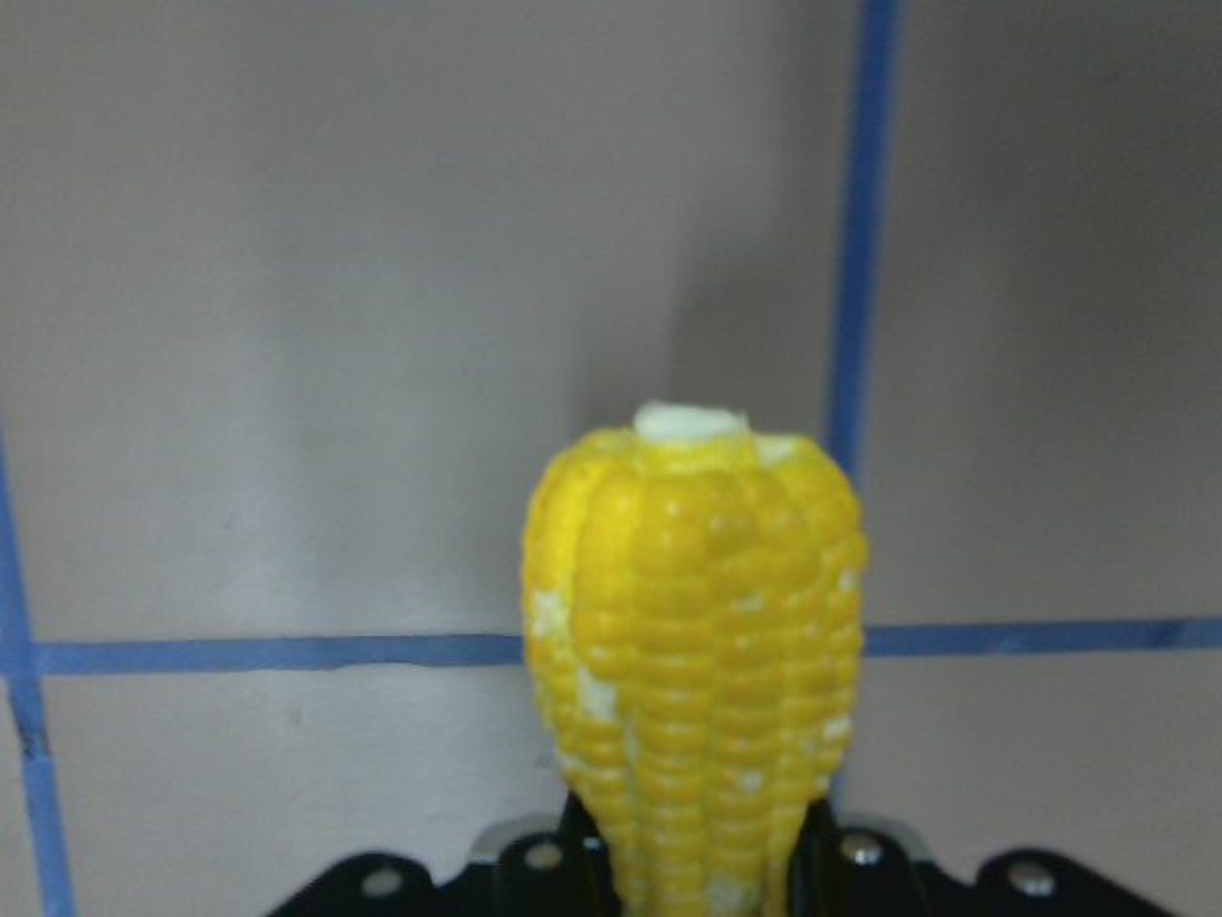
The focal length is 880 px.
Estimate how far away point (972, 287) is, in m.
0.235
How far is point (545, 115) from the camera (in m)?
0.220
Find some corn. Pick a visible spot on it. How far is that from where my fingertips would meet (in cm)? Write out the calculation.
Where the fingertips would meet: at (684, 778), depth ≈ 16.0 cm
Corn: at (694, 545), depth ≈ 11.4 cm
Ahead = object depth − fingertip depth = 11.4 − 16.0 = -4.6 cm
Right of the fingertips ≈ -0.2 cm
Down from the fingertips ≈ -4.7 cm
Total distance = √(ahead² + right² + down²) = √((-4.6)² + (-0.2)² + (-4.7)²) = 6.6 cm
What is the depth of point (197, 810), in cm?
26.2
